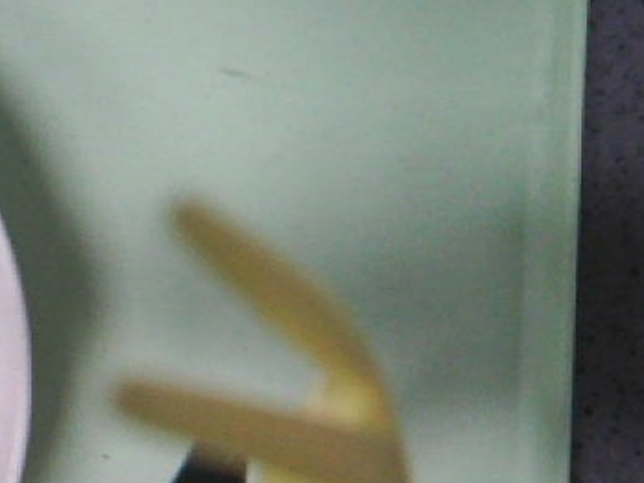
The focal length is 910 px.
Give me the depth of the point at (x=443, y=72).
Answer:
0.229 meters
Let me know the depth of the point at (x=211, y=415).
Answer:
0.105 meters
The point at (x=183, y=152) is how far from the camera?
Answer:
0.224 meters
